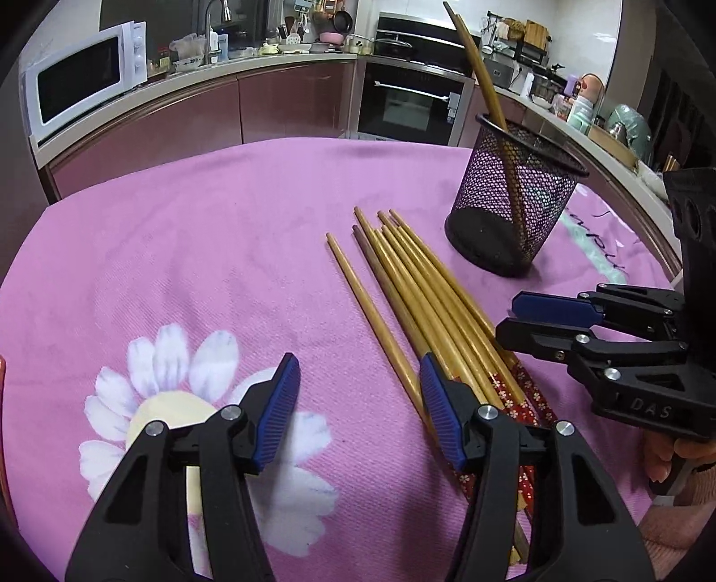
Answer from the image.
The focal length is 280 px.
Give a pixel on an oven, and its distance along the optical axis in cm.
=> (412,108), 178.8 cm
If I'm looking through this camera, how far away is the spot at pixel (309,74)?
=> 110.6 cm
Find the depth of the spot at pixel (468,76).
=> 147.7 cm
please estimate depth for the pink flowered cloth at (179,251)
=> 14.9 cm
